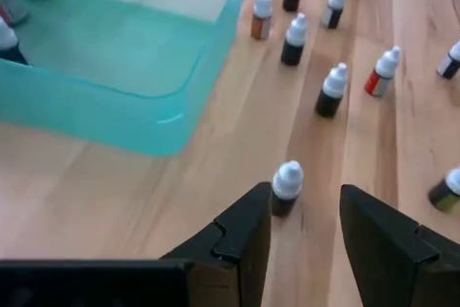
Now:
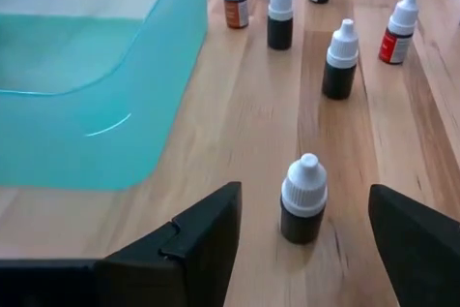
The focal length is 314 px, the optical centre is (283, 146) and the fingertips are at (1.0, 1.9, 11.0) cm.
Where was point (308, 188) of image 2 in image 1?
[290, 182]
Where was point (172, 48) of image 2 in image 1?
[212, 60]
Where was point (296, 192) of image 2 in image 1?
[282, 183]
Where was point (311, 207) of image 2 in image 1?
[289, 194]
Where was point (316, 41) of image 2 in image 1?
[319, 62]
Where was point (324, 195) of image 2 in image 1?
[299, 187]
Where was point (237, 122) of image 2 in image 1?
[248, 120]
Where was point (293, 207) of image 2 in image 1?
[278, 192]
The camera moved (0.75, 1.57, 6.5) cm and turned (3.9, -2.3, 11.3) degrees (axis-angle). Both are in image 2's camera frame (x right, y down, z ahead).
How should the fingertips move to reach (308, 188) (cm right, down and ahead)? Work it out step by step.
Same point in image 1: (290, 182)
Lens distortion: small
Without the rotation = (290, 182) rotated by (-3.9, 2.3, -11.3) degrees = (312, 200)
Disparity in y = 200 − 188 = 12 px
Pixels from centre = 200 − 146 = 54 px
Depth = (focal length × move down − pixels from centre × move ahead) ÷ disparity = (314 × 1.57 − 54 × 6.5) ÷ 12 = (492.98 − 351) ÷ 12 = 141.98 ÷ 12 = 11.8 cm
Right of the camera = (x − centre x) × depth ÷ focal length = (308 − 283) × 11.8 ÷ 314 = 0.9 cm
Down from the camera = (y − centre y) × depth ÷ focal length = (188 − 146) × 11.8 ÷ 314 = 1.6 cm
Offset = (right, down, depth) − fingertips = (0.9, 1.6, 11.8) − (1.0, 1.9, 11.0) = (-0.1, -0.3, 0.8) cm
Is that point where the fingertips would close? maybe
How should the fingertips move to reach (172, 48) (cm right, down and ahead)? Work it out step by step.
Same point in image 1: (212, 60)
Lens distortion: small
Without the rotation = (212, 60) rotated by (-3.9, 2.3, -11.3) degrees = (213, 97)
Disparity in y = 97 − 48 = 49 px
Pixels from centre = 97 − 146 = -49 px
Depth = (focal length × move down − pixels from centre × move ahead) ÷ disparity = (314 × 1.57 − (-49) × 6.5) ÷ 49 = (492.98 − (-318.5)) ÷ 49 = 811.48 ÷ 49 = 16.6 cm
Right of the camera = (x − centre x) × depth ÷ focal length = (172 − 283) × 16.6 ÷ 314 = -5.9 cm
Down from the camera = (y − centre y) × depth ÷ focal length = (48 − 146) × 16.6 ÷ 314 = -5.2 cm
Offset = (right, down, depth) − fingertips = (-5.9, -5.2, 16.6) − (1.0, 1.9, 11.0) = (-6.9, -7.1, 5.6) cm
Is that point where the fingertips would close? no
